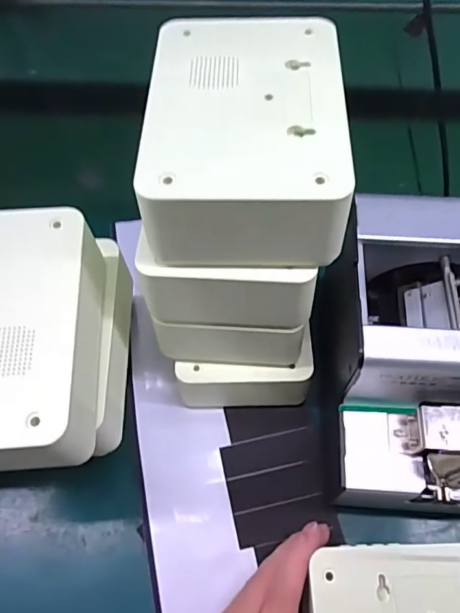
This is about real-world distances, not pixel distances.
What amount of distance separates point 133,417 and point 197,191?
0.229 meters

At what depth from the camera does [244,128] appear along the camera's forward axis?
0.799 ft

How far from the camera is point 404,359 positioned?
27.0 centimetres

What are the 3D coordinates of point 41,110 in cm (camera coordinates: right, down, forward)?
(-24.0, -24.9, 61.9)

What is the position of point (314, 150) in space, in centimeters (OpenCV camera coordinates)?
(4.1, -7.5, 23.3)

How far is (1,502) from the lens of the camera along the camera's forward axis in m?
0.370

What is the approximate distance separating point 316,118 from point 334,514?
0.908 feet

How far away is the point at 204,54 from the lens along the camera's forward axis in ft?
0.892

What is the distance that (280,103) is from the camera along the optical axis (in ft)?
0.820

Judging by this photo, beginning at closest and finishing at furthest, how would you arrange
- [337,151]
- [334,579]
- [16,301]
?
1. [337,151]
2. [16,301]
3. [334,579]

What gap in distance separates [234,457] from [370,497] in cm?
10.3

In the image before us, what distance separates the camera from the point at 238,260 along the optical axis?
27.1 cm

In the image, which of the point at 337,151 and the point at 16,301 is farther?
the point at 16,301

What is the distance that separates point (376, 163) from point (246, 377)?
0.319m

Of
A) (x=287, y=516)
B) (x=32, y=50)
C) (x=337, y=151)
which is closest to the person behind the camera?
(x=337, y=151)

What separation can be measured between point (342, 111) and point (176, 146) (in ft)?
0.280

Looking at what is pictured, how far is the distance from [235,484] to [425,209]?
9.39 inches

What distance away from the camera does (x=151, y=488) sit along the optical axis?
0.365 meters

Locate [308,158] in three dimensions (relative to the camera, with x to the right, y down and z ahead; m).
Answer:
(0.038, -0.070, 0.231)

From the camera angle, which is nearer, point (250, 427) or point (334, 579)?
point (334, 579)

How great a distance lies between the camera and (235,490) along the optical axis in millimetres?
364

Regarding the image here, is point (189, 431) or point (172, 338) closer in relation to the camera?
point (172, 338)

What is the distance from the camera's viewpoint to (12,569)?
34.9 centimetres
